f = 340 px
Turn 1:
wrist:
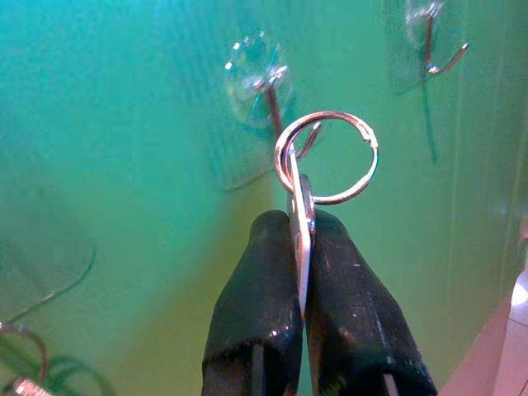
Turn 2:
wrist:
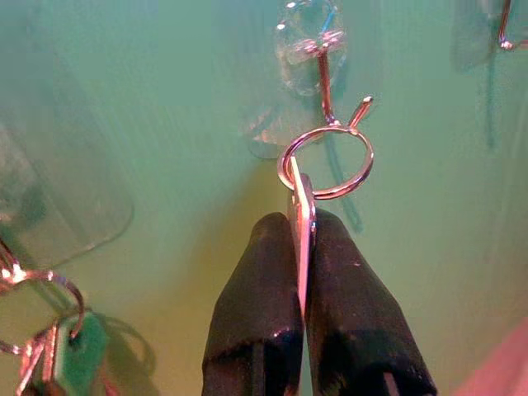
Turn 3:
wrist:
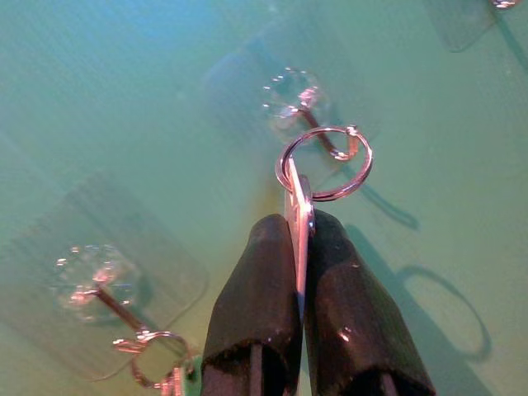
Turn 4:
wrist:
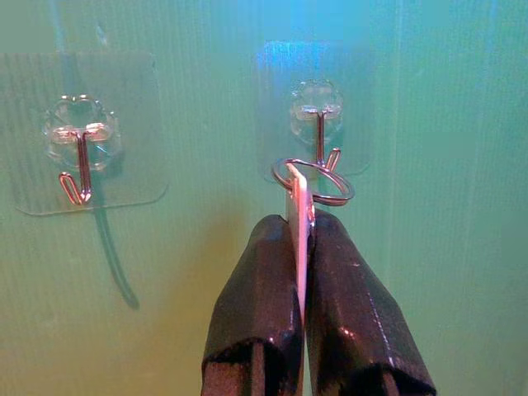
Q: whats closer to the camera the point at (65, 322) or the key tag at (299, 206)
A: the key tag at (299, 206)
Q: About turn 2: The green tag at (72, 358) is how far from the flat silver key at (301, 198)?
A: 7.3 centimetres
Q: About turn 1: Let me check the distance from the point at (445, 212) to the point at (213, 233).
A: 19.1 centimetres
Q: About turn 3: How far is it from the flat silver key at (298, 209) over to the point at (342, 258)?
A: 1.6 centimetres
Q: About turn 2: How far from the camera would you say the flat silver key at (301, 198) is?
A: 8.9 centimetres
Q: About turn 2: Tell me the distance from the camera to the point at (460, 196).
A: 17.9 centimetres
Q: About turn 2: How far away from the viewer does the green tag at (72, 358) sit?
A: 8.7 centimetres
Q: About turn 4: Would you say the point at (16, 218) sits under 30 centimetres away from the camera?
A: yes
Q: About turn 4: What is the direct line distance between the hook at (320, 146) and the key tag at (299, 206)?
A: 7.5 centimetres
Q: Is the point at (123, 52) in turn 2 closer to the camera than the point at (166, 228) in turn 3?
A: yes
